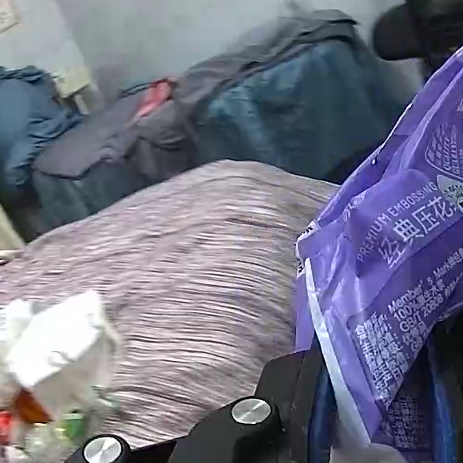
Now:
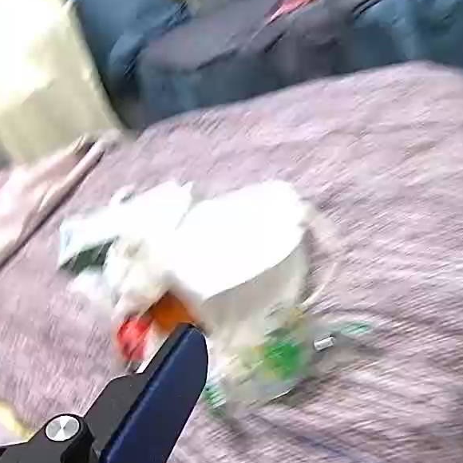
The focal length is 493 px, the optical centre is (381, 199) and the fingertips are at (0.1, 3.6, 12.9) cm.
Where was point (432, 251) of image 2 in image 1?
[181, 335]
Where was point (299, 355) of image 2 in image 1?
[85, 424]
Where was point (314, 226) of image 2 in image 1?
[108, 324]
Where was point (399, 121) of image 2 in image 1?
[183, 224]
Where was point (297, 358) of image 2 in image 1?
[84, 427]
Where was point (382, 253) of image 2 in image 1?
[149, 340]
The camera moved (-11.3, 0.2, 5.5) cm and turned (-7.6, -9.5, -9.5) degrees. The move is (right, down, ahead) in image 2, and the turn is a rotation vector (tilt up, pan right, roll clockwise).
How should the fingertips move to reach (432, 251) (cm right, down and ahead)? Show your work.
Same point in image 1: (181, 335)
Lens distortion: too large to triangulate
Depth ≈ 25.2 cm
Right of the camera = (x − centre x) × depth / focal length = (432 − 381) × 25.2 / 493 = 2.6 cm
Down from the camera = (y − centre y) × depth / focal length = (251 − 199) × 25.2 / 493 = 2.7 cm
From the fingertips = (right, down, depth) − fingertips = (2.6, 2.7, 25.2) − (0.1, 3.6, 12.9) = (2.5, -0.9, 12.3) cm
If I closed now, would that point be between the fingertips? no
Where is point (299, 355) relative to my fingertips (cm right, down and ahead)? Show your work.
Same point in image 1: (85, 424)
Lens distortion: too large to triangulate
Depth ≈ 20.6 cm
Right of the camera ≈ -3.6 cm
Down from the camera ≈ 6.8 cm
From the fingertips = (right, down, depth) − fingertips = (-3.6, 6.8, 20.6) − (0.1, 3.6, 12.9) = (-3.7, 3.2, 7.7) cm
If I closed now, would that point be between the fingertips? no
